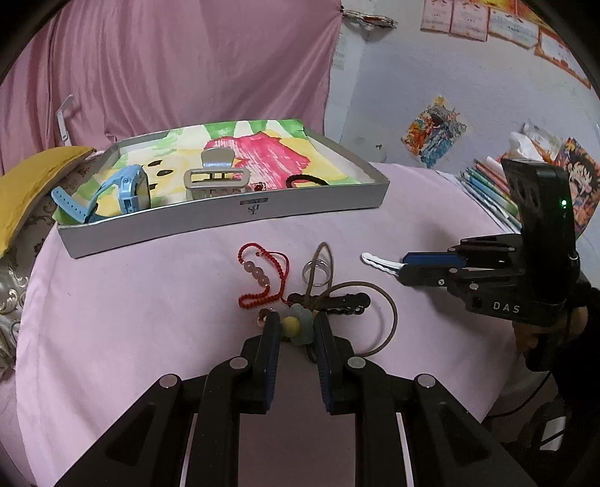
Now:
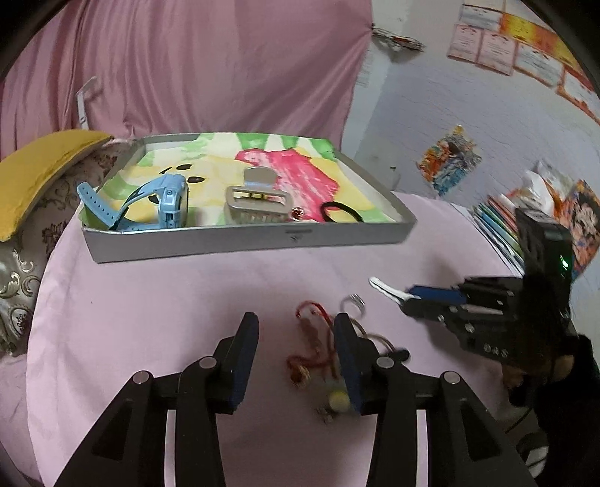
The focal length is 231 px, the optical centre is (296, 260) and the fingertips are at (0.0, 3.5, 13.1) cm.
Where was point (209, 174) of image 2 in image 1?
[178, 166]
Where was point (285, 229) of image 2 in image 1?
[240, 200]
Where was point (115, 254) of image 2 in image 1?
[87, 246]
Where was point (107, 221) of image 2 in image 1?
[79, 218]
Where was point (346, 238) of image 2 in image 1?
[310, 205]
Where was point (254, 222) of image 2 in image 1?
[208, 197]
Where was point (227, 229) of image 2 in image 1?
[180, 206]
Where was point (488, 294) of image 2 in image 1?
[488, 252]
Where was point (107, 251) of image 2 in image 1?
[80, 245]
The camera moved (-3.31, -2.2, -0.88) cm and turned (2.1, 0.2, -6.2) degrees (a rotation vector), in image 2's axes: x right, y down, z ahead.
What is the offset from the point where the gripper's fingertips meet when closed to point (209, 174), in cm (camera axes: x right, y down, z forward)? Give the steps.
Same point in image 1: (178, 166)
Lens distortion: too large to triangulate
Depth by eye ≈ 29.8 cm
Right of the camera ≈ -12.4 cm
Down from the camera ≈ -12.3 cm
From the fingertips = (right, down, depth) − fingertips = (-12.4, -12.3, 29.8) − (0.0, 3.5, 13.1) = (-12.4, -15.8, 16.7) cm
If I closed now, would that point be between the fingertips? no
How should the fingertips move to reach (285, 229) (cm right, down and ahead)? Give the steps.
Same point in image 1: (240, 200)
Lens distortion: small
Corrected for the turn = (240, 200) rotated by (-2.1, -0.2, 6.2) degrees = (246, 203)
Disparity in x = 246 − 285 = -39 px
Pixels from centre = 246 − 296 = -50 px
Depth = (focal length × move right − pixels from centre × move ahead) / disparity = (231 × (-3.31) − (-50) × (-0.88)) / (-39) = (-764.61 − 44) / (-39) = -808.61 / (-39) = 20.7 cm
Right of the camera = (x − centre x) × depth / focal length = (285 − 296) × 20.7 / 231 = -1.0 cm
Down from the camera = (y − centre y) × depth / focal length = (229 − 260) × 20.7 / 231 = -2.8 cm
From the fingertips = (right, down, depth) − fingertips = (-1.0, -2.8, 20.7) − (0.0, 3.5, 13.1) = (-1.0, -6.3, 7.6) cm
If I closed now, would that point be between the fingertips? no
